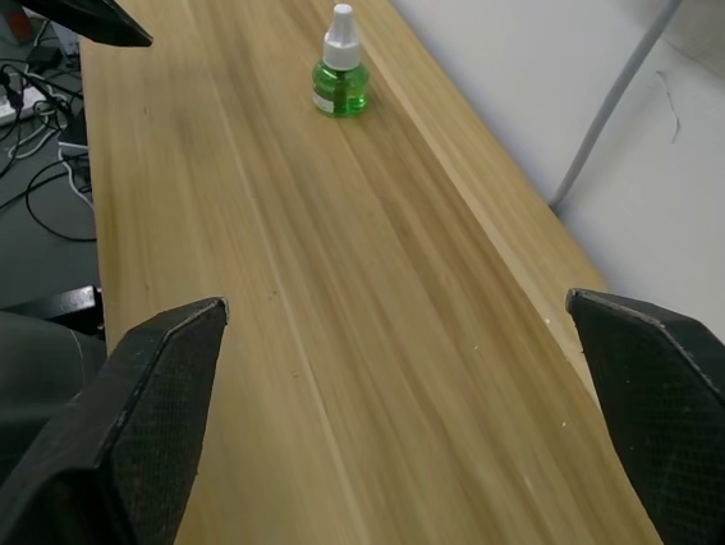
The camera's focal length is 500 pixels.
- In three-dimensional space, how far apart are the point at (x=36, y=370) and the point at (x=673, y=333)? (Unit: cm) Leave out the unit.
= 38.2
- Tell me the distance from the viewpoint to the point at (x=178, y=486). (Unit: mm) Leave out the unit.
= 76
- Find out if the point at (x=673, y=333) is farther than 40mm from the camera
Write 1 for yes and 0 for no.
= 1
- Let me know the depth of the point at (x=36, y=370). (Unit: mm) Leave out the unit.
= 337
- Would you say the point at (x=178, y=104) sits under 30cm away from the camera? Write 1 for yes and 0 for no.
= 0
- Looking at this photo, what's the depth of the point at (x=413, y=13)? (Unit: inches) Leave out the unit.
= 18.3
